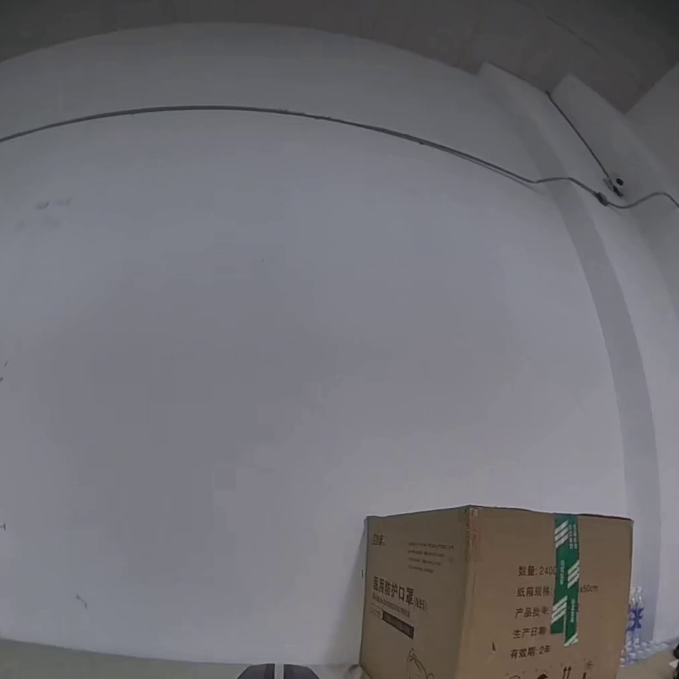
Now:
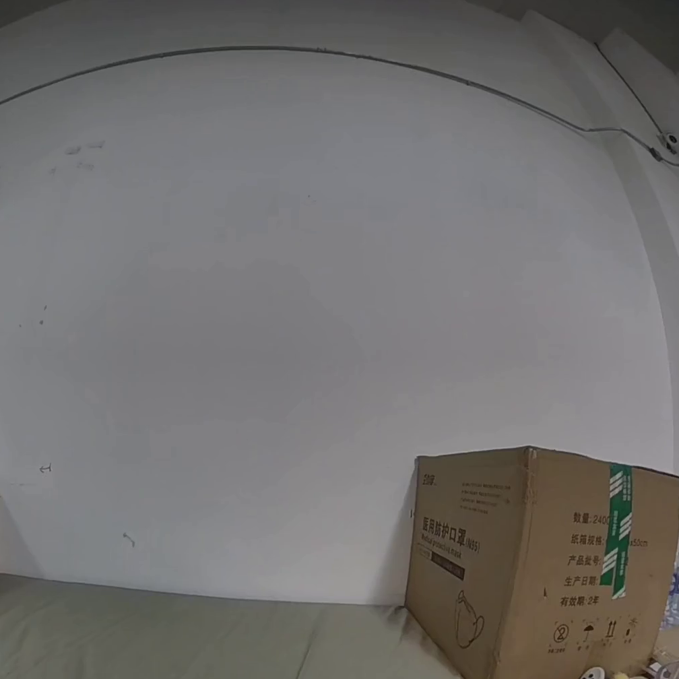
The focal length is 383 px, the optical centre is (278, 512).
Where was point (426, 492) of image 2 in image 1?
[375, 552]
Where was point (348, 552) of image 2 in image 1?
[300, 613]
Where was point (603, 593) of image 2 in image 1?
[555, 642]
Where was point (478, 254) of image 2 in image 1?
[426, 314]
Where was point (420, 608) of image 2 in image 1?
[374, 667]
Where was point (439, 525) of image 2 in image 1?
[388, 585]
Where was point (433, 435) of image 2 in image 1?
[382, 494]
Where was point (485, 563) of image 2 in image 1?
[432, 621]
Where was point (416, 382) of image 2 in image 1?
[364, 444]
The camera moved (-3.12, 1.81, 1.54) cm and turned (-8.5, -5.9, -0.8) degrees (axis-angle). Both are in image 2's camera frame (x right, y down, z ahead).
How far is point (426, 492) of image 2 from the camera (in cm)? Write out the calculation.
In image 1: (375, 552)
Lens distortion: small
Corrected for the turn = (375, 552) rotated by (8.5, 5.9, 0.8) degrees = (418, 497)
Shift in x = 418 - 426 = -8 px, too small to triangulate
Estimated depth ~ 111.6 cm
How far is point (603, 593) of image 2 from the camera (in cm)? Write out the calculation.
In image 1: (555, 642)
Lens distortion: too large to triangulate
Estimated depth ~ 60.1 cm
